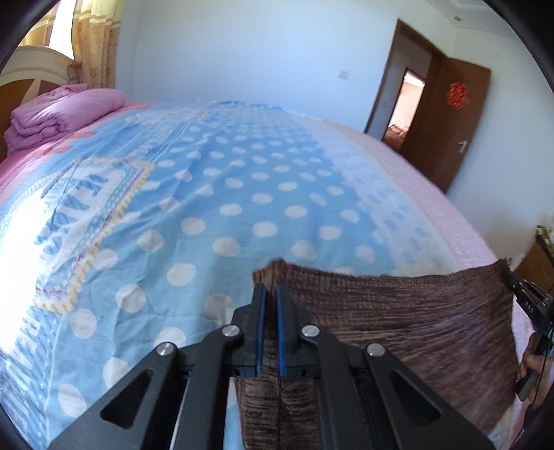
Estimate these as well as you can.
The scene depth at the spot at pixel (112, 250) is 0.18 m.
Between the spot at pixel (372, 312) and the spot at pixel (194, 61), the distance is 2.19 m.
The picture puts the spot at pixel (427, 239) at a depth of 0.34 m.
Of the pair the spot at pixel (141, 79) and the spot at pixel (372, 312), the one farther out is the spot at pixel (141, 79).
